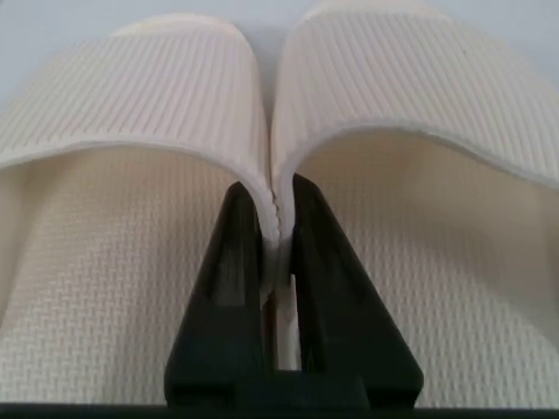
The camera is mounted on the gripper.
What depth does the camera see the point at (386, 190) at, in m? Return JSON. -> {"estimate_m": 0.171}
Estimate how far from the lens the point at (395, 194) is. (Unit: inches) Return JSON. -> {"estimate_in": 6.8}
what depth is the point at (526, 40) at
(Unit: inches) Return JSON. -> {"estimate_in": 7.5}
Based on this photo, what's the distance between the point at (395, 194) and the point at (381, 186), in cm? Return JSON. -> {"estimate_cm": 0.7}
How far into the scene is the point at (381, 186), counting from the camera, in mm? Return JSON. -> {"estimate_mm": 170}
